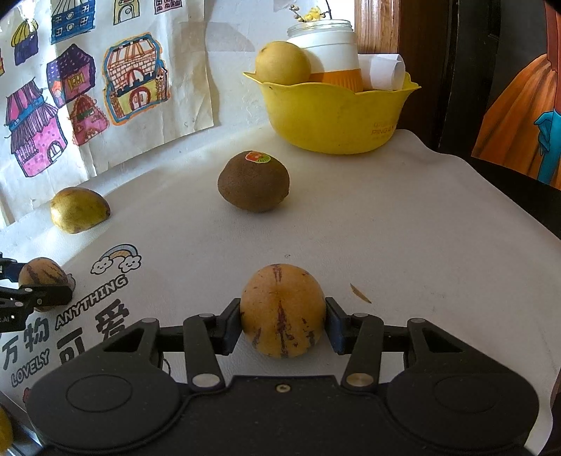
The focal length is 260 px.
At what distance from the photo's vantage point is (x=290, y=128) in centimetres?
28.3

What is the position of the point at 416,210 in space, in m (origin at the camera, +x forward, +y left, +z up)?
(0.231, -0.129, 0.030)

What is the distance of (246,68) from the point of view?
1.038ft

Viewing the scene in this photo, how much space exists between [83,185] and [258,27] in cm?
32.2

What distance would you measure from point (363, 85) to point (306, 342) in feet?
1.012

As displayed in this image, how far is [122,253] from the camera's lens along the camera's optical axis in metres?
0.212

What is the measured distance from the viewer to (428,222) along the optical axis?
0.220 metres

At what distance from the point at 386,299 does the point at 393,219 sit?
86mm

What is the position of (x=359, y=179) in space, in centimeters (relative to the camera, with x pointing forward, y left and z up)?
(26.8, -8.2, 6.7)

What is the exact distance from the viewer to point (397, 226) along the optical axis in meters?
0.217

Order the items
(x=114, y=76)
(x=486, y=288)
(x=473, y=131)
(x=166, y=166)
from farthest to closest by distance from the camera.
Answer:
(x=473, y=131) → (x=166, y=166) → (x=114, y=76) → (x=486, y=288)

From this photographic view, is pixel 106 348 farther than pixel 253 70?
No

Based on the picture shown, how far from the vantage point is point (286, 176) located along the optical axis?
0.735ft

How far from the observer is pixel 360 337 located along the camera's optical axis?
0.259 ft

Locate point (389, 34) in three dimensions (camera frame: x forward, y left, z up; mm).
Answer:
(268, -154, 300)

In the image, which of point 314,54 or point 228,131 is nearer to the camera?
point 314,54

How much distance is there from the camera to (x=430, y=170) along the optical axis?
0.281 meters

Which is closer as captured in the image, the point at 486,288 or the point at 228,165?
the point at 486,288

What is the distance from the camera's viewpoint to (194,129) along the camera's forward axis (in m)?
0.325

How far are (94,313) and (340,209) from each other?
234mm

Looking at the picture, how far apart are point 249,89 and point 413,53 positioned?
0.898ft

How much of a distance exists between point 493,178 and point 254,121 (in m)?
0.614

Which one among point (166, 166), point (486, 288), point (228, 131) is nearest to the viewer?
point (486, 288)
